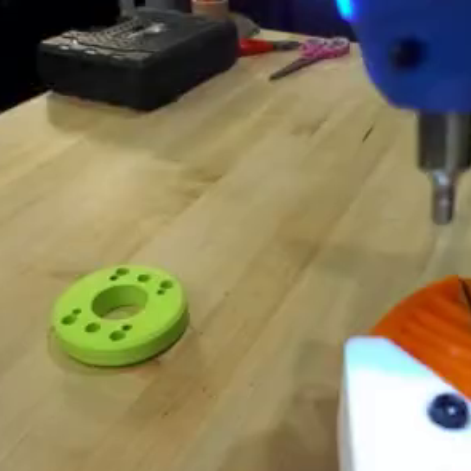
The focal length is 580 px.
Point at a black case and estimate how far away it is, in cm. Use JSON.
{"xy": [134, 63], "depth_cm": 68.7}
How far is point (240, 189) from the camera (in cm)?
57.1
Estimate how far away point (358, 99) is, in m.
0.764
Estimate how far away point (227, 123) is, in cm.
69.3
